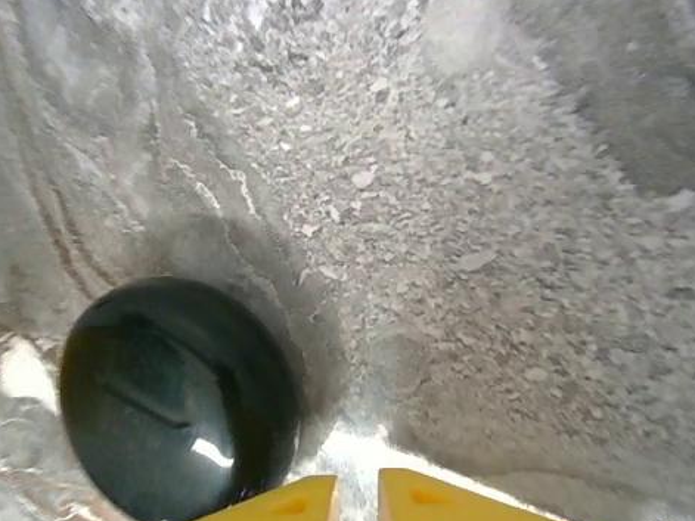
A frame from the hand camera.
> How far is the surface at (589, 307) to the surface at (562, 328)?
Around 0.005m.
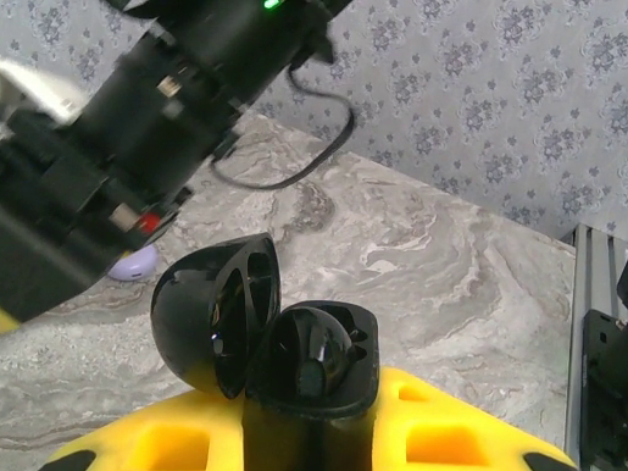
> How far is the surface at (571, 147) to the surface at (303, 44)?
Around 0.583m.
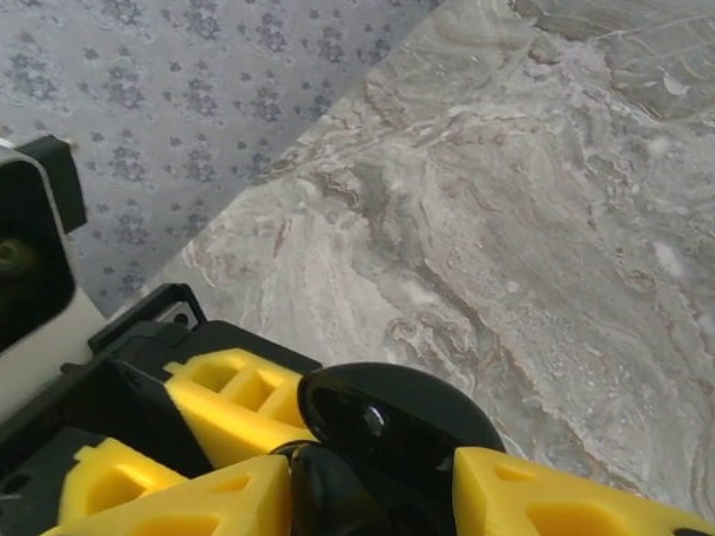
> How far is the surface at (436, 480) to the surface at (673, 491)?
Around 0.296m.
